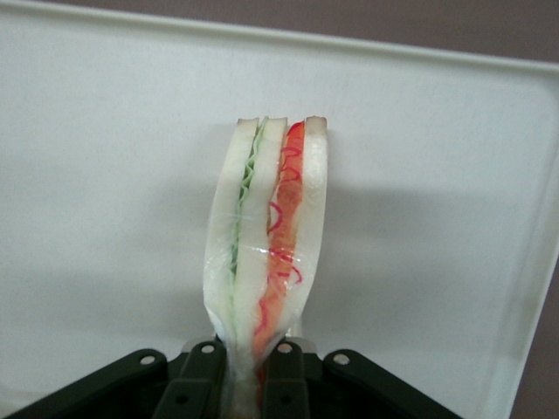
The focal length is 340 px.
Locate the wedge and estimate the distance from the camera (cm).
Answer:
(266, 253), 12.6 cm

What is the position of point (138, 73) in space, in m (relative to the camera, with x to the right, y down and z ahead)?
(-0.082, -0.080, 0.192)

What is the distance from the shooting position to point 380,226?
0.703ft

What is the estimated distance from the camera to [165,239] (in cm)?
21.4

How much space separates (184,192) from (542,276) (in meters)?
0.24

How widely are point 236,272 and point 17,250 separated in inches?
6.89

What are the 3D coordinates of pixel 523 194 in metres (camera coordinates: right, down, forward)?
(0.152, -0.013, 0.212)

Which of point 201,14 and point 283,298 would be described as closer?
point 283,298

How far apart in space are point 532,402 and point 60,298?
0.34m

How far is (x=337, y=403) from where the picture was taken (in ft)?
0.35

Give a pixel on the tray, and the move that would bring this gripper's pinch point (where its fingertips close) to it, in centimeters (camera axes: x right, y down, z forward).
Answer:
(105,156), offset (-9.3, -8.7, 3.8)

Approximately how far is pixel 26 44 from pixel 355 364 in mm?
231

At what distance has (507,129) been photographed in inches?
7.98

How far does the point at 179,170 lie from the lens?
204 millimetres

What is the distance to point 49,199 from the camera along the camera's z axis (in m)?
0.21

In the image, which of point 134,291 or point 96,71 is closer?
point 96,71

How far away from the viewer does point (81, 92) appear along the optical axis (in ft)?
0.63

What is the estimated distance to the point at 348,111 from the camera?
0.652ft

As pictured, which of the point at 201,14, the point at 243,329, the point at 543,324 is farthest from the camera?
the point at 543,324
